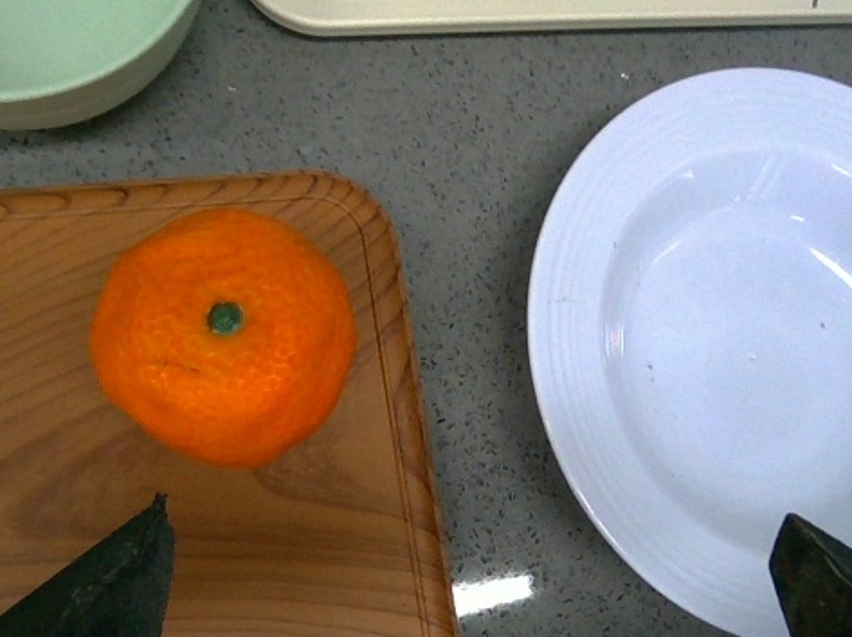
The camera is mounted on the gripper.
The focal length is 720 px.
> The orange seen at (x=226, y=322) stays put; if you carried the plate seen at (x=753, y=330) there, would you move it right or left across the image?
Left
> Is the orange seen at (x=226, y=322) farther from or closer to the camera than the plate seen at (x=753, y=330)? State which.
Closer
